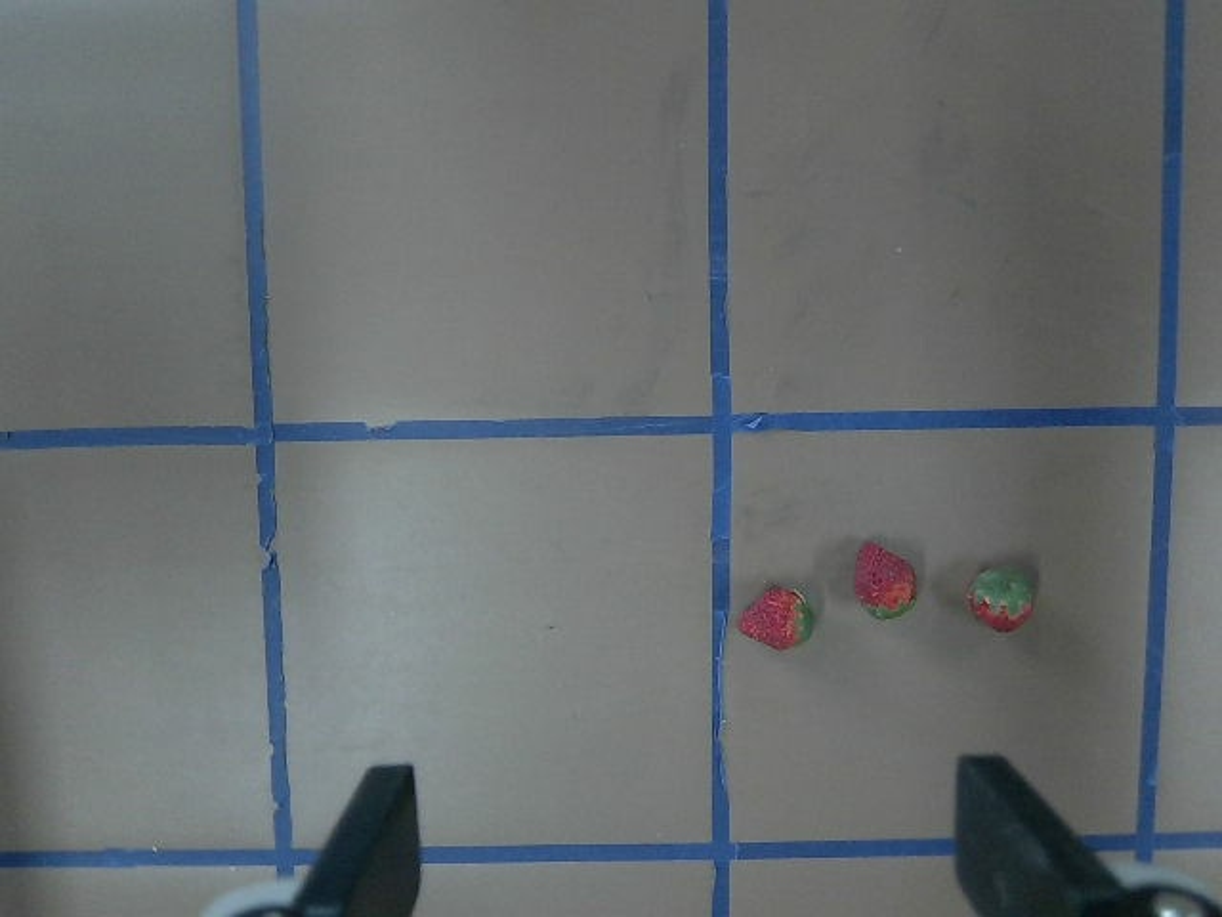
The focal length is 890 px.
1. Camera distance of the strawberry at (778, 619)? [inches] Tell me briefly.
It's 17.9 inches away.
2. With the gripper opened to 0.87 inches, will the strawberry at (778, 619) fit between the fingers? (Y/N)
N
